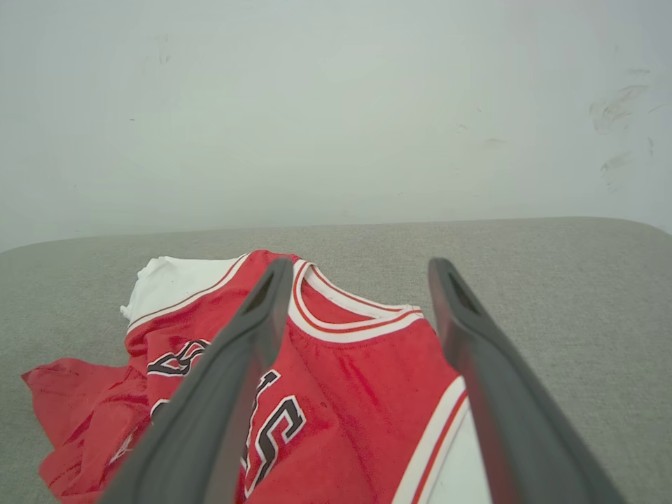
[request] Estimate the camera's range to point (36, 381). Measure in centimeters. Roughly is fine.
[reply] 28cm
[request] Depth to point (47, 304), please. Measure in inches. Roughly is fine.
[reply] 17in
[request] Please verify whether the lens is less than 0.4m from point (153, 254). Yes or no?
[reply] No
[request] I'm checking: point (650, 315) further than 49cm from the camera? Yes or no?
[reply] No
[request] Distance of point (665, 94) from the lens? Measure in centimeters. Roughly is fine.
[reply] 48cm
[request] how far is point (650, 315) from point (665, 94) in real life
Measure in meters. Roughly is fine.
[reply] 0.44m
